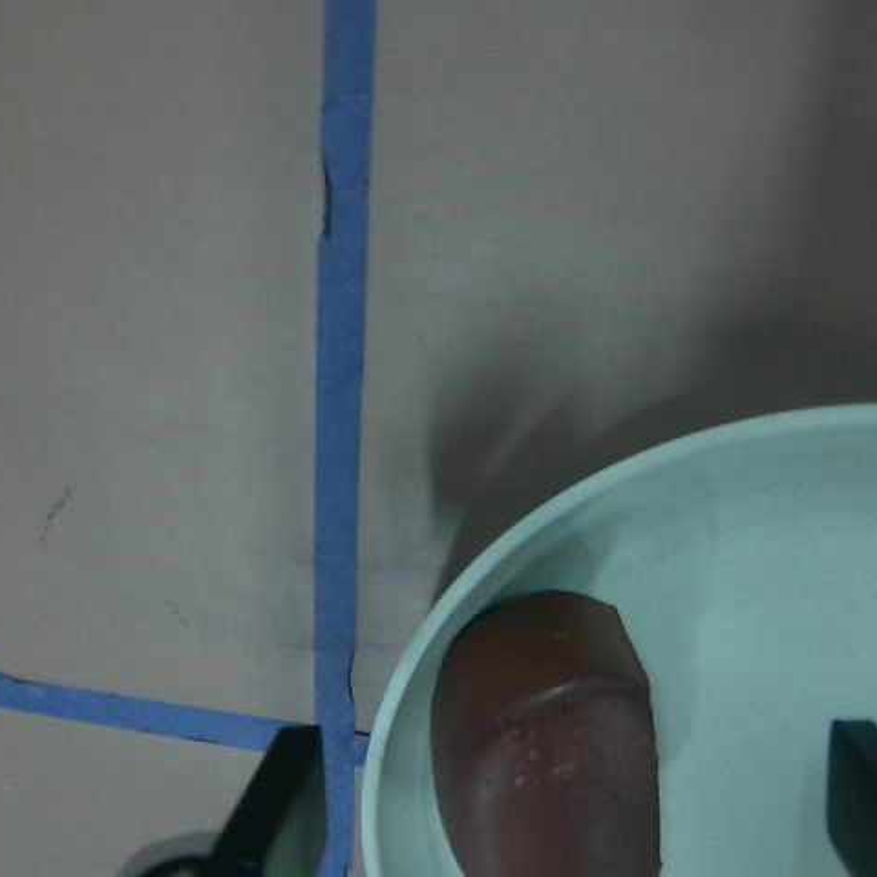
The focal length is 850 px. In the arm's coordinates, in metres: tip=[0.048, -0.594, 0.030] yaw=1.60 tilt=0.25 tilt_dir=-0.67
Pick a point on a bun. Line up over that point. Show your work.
Bun: at (547, 724)
Spot straight below the gripper: (571, 744)
Offset right in the image ~ -0.004 m
Offset up in the image ~ 0.013 m
Image right, in the arm's axes = (cos(yaw), sin(yaw)) = (cos(1.60), sin(1.60)) = (-0.029, 1.000)
Image up, in the arm's axes = (-sin(yaw), cos(yaw)) = (-1.000, -0.029)
Move = offset right * image right + offset up * image up = -0.004 * (-0.029, 1.000) + 0.013 * (-1.000, -0.029) = (-0.013, -0.004) m
Target = tip + move = (0.048, -0.594) + (-0.013, -0.004) = (0.035, -0.598) m
Distance to move = sqrt((-0.013)**2 + (-0.004)**2) = 0.014 m
Lined up before moving (within 0.02 m)? 0.014 < 0.02, so yes
